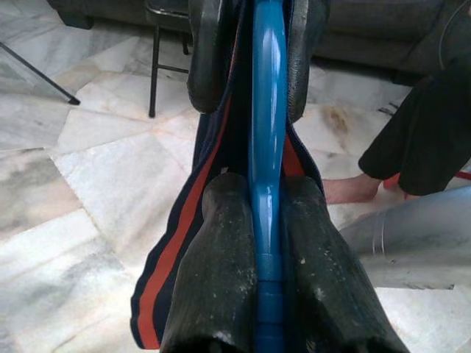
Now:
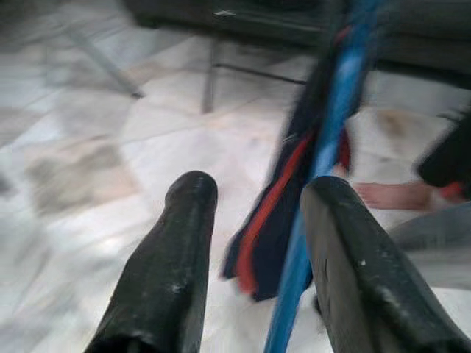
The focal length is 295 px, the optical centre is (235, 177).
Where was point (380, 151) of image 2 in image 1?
[327, 147]
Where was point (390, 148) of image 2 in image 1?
[336, 143]
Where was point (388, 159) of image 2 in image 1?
[335, 155]
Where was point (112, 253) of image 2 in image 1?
[53, 279]
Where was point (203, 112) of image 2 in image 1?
[146, 117]
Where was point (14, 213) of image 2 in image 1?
out of view
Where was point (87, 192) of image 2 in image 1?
[18, 213]
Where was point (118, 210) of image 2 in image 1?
[57, 230]
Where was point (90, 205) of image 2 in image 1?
[23, 228]
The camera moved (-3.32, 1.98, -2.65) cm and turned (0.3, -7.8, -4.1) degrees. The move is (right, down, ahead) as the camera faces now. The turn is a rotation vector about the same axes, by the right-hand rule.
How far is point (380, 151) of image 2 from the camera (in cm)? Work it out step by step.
Match in image 1: (327, 147)
Lens distortion: small
With the camera's turn undone = (327, 147) rotated by (-0.3, 7.8, 4.1) degrees = (375, 155)
Shift in x = 375 - 380 = -5 px, too small to triangulate
Depth: about 105.9 cm
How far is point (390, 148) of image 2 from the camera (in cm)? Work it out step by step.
Match in image 1: (336, 143)
Lens distortion: small
With the camera's turn undone = (336, 143) rotated by (-0.3, 7.8, 4.1) degrees = (386, 152)
Shift in x = 386 - 390 = -4 px, too small to triangulate
Depth: about 106.9 cm
